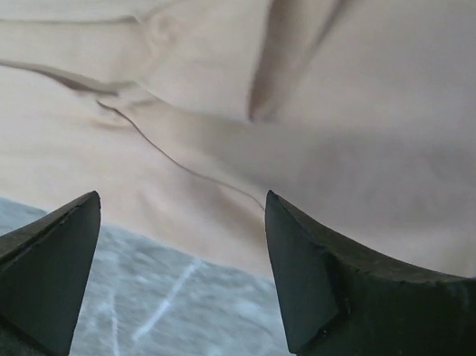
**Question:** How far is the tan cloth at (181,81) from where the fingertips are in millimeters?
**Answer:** I estimate 74 mm.

